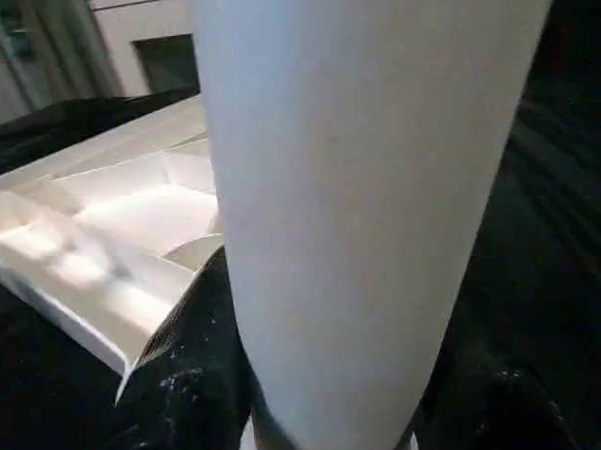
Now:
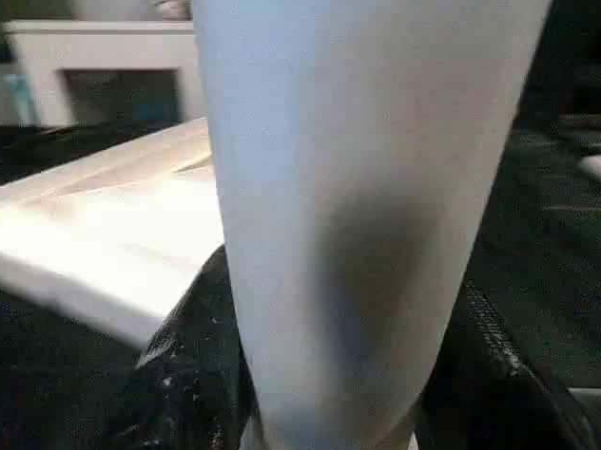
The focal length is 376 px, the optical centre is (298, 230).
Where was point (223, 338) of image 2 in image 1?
on the gripper
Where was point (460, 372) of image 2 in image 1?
on the gripper
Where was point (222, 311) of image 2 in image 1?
on the gripper
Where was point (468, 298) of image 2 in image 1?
on the gripper
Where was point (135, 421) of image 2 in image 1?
on the gripper
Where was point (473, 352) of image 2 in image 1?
on the gripper
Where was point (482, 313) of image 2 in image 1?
on the gripper
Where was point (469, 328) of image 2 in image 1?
on the gripper
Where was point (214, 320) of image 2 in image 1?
on the gripper
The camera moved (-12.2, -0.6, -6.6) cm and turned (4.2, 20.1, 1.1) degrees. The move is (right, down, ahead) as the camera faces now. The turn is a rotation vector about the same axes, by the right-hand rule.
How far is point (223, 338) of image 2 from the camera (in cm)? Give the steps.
Match in image 1: it moves with the camera, so can't triangulate
Depth by eye ≈ 6.6 cm
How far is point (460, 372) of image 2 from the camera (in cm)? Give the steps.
Match in image 1: it moves with the camera, so can't triangulate
Depth by eye ≈ 6.7 cm
